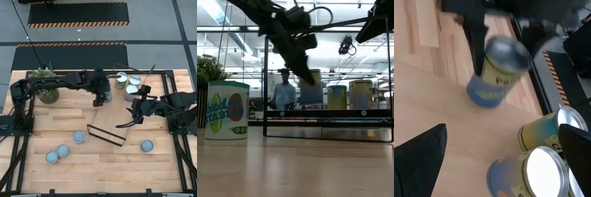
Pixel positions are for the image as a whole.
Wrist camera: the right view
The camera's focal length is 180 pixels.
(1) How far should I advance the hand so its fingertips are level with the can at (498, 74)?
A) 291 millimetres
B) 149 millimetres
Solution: B
